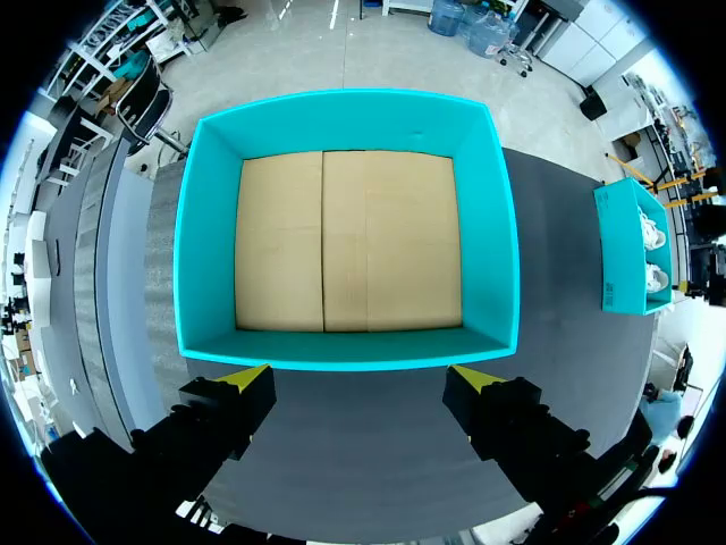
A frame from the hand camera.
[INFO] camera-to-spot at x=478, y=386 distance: 77 mm
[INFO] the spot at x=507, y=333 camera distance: 218 mm
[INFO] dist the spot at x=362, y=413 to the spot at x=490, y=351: 237 mm
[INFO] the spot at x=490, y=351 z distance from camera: 211 mm
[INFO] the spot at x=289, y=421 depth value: 345 mm
